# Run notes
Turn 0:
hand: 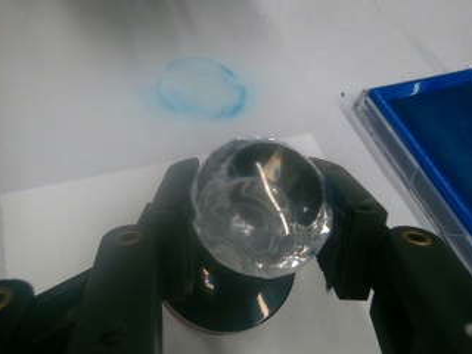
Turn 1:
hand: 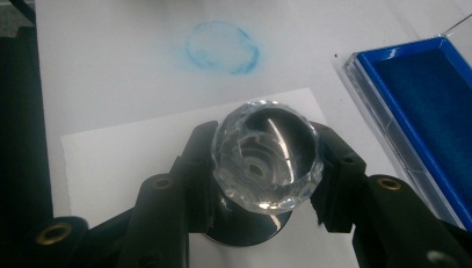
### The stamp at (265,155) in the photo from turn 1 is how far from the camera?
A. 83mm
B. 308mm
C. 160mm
A.

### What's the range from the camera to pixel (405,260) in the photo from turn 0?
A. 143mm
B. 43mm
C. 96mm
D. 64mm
D.

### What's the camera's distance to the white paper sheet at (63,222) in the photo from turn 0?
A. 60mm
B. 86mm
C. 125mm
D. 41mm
C.

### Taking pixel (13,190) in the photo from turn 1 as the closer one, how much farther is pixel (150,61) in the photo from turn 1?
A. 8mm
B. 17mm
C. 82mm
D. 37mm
D.

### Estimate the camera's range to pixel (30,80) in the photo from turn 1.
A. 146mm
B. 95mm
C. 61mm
A.

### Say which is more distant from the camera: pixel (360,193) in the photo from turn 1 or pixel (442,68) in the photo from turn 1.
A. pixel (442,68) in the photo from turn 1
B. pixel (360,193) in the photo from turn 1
A.

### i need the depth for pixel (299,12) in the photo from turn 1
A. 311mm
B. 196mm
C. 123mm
B.

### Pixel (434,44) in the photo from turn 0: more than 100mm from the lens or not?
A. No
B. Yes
B.

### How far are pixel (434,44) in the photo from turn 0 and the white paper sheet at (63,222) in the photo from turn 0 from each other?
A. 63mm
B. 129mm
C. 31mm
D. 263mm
D.

